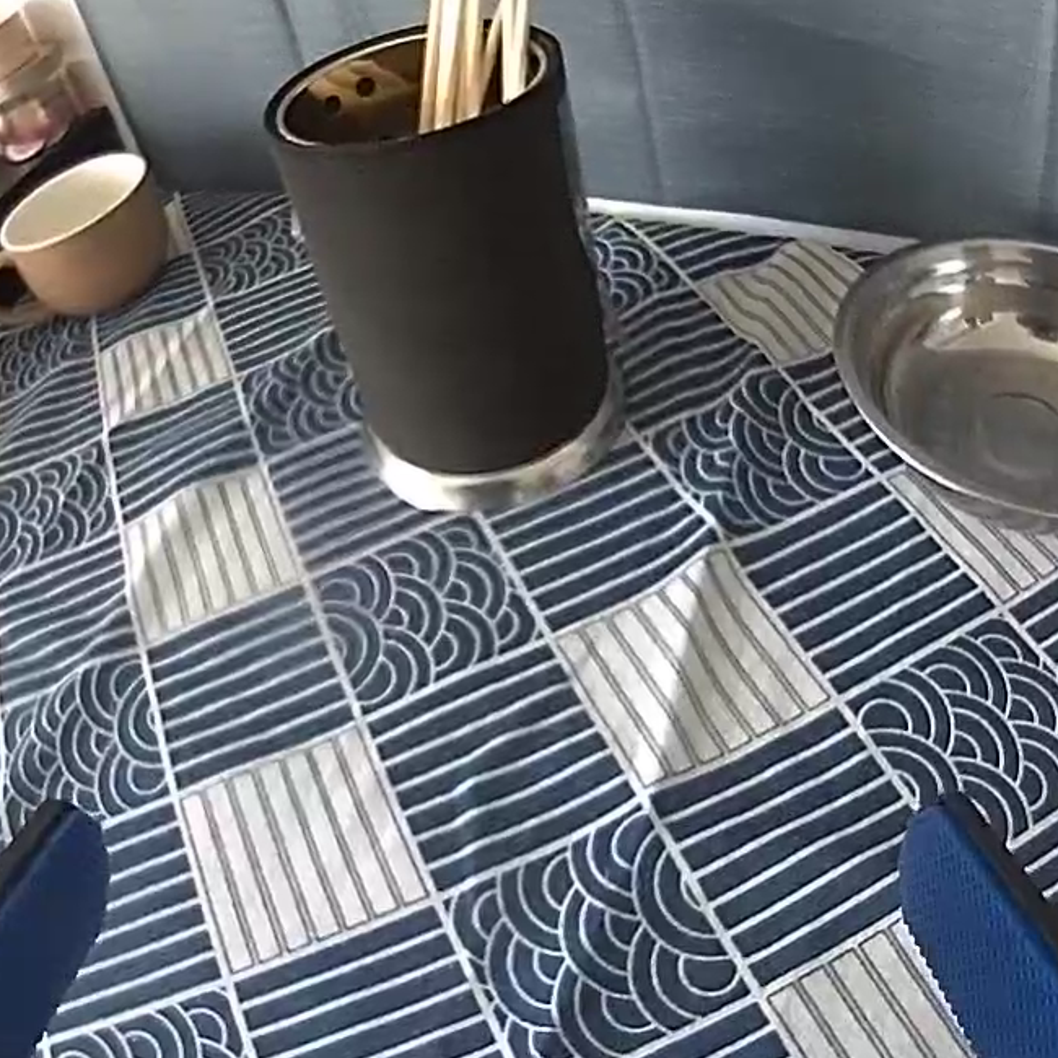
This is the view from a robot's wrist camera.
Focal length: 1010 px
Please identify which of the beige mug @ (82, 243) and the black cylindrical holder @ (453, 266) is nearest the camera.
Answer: The black cylindrical holder
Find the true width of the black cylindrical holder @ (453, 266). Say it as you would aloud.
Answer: Ninety-six millimetres
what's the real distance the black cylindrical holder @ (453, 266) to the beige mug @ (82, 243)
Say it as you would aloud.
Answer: Two hundred ninety-seven millimetres
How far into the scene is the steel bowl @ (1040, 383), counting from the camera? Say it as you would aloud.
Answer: Three hundred eighty-four millimetres
